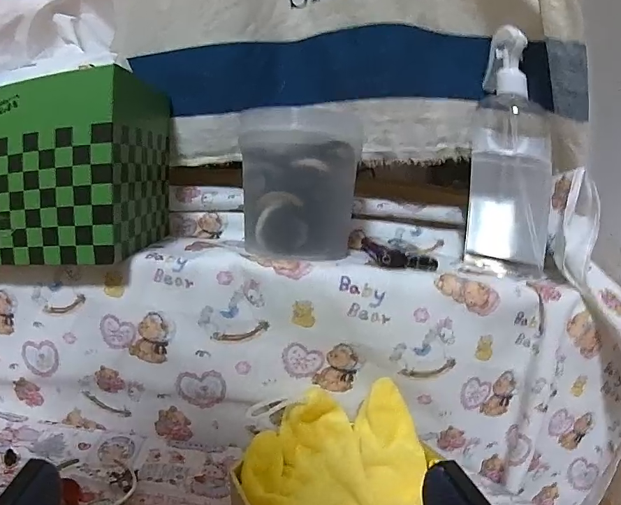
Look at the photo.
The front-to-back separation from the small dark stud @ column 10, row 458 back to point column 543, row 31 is 5.5cm.
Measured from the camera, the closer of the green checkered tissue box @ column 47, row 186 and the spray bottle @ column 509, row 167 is the green checkered tissue box.
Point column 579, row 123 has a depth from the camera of 29.0cm.
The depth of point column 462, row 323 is 27.8cm.
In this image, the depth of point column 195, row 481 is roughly 24.5cm.
